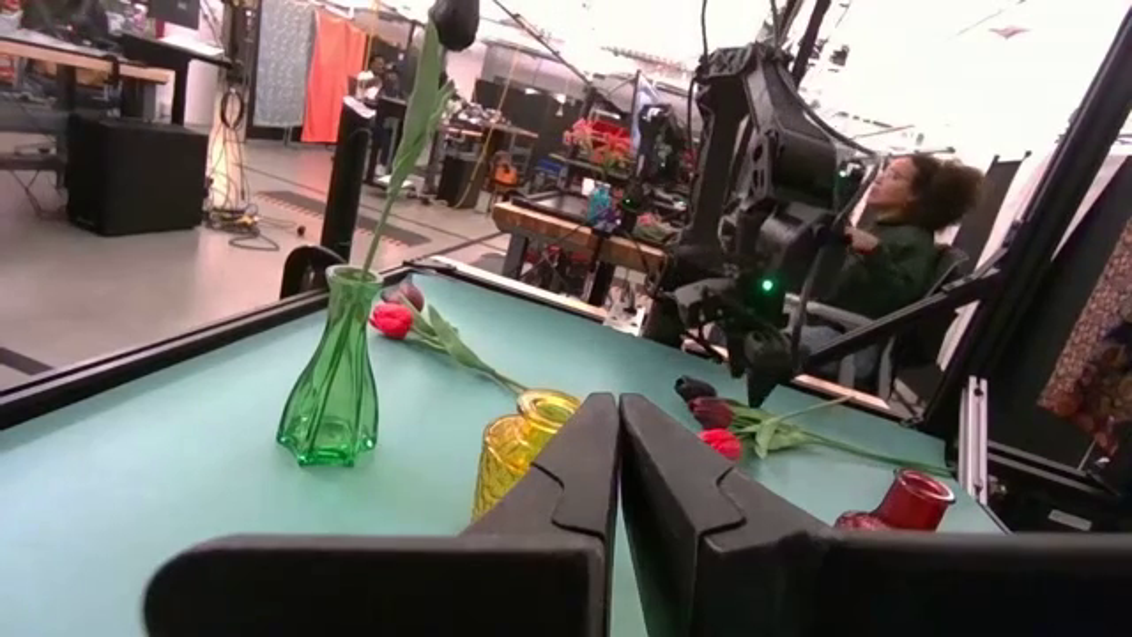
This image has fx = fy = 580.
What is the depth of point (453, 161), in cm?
560.5
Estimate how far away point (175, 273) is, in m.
2.770
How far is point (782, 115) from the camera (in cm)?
53.5
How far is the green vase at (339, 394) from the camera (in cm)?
39.0
